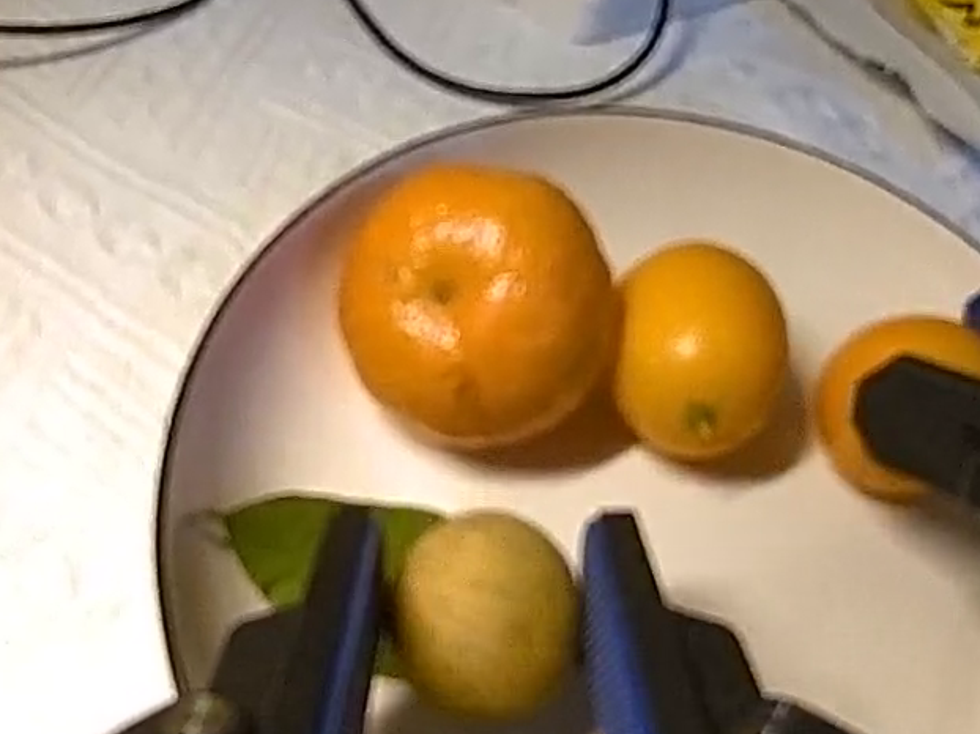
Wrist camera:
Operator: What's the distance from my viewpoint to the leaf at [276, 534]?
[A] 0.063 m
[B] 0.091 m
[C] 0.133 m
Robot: C
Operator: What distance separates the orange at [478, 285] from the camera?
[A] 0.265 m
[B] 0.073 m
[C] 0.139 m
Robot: C
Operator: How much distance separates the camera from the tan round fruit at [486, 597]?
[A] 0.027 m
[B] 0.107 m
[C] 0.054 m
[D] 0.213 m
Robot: B
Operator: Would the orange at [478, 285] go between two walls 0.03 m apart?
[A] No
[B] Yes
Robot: A
